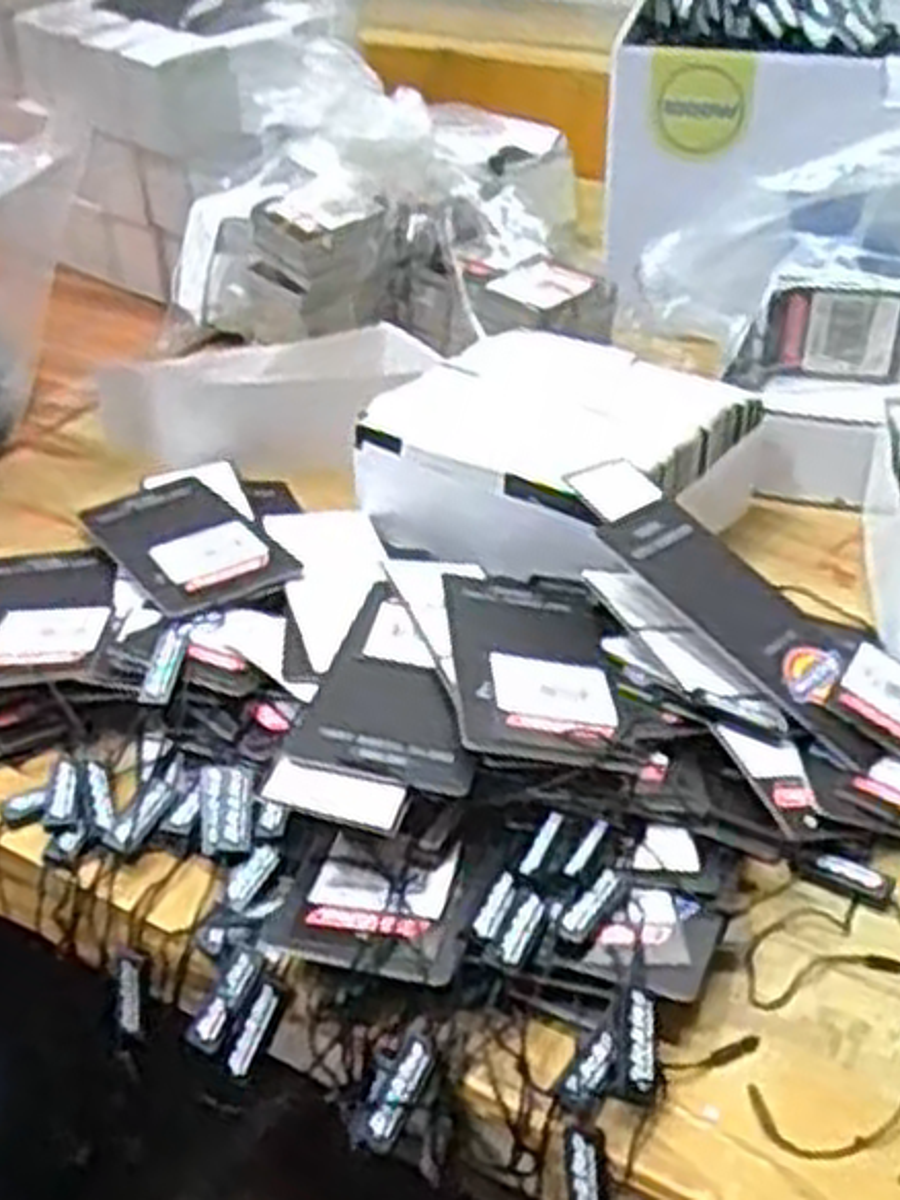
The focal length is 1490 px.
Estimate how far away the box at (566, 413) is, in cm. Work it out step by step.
Edges: (369, 403), (703, 479)
Physical size: about 12.6 cm
Size in the image = sqrt((703 - 369)^2 + (479 - 403)^2) = 343 px
Depth = focal length * physical size / size in the image = 1490 * 12.6 / 343 = 54.7 cm
